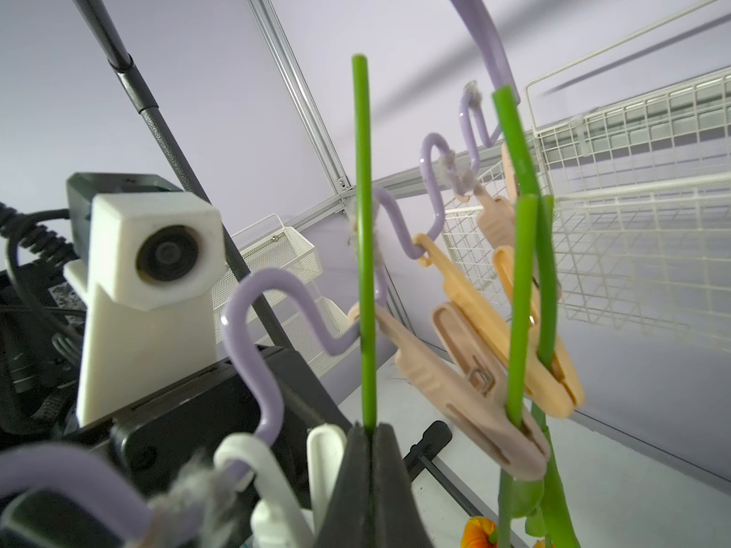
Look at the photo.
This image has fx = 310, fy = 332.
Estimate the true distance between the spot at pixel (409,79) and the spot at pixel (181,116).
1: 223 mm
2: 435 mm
2
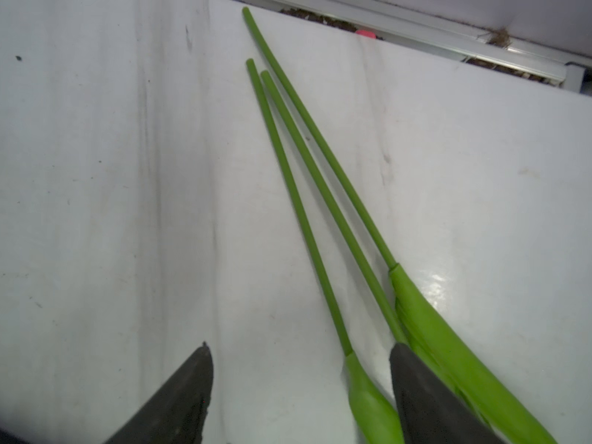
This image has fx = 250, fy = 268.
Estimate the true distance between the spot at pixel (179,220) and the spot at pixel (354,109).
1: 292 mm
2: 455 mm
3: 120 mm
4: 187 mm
3
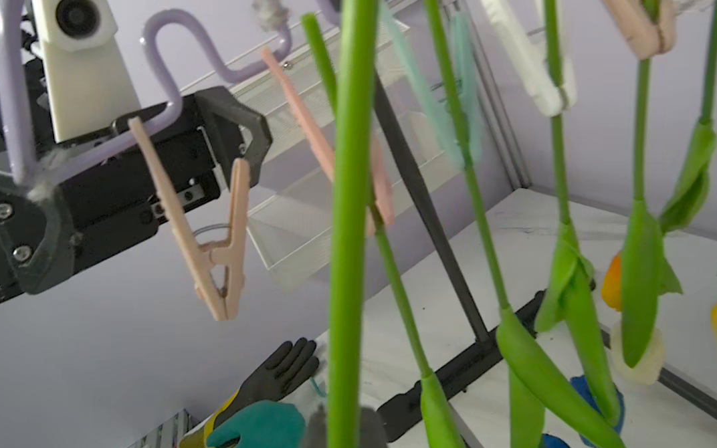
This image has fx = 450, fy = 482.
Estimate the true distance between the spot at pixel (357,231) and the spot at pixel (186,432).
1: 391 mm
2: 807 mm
2
